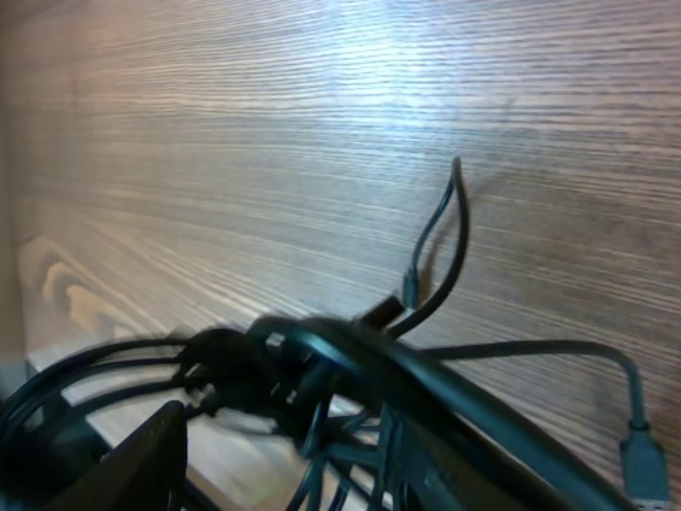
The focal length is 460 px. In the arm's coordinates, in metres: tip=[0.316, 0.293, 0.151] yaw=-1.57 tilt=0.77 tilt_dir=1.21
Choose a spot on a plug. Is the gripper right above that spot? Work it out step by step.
Plug: pixel (646, 483)
Going straight down, the gripper lands at: (525, 284)
Offset right in the image ≈ 0.054 m
Offset up in the image ≈ -0.076 m
Image right, in the arm's axes = (cos(yaw), sin(yaw)) = (cos(-1.57), sin(-1.57)) = (0.001, -1.000)
Image up, in the arm's axes = (-sin(yaw), cos(yaw)) = (1.000, 0.001)
Move = offset right * image right + offset up * image up = 0.054 * (0.001, -1.000) + (-0.076) * (1.000, 0.001) = (-0.076, -0.054) m
Goal = tip + move = (0.316, 0.293) + (-0.076, -0.054) = (0.240, 0.239) m
Length of the move = sqrt((-0.076)^2 + (-0.054)^2) = 0.093 m
Lined up (within 0.02 m)? 0.093 >= 0.02, so no
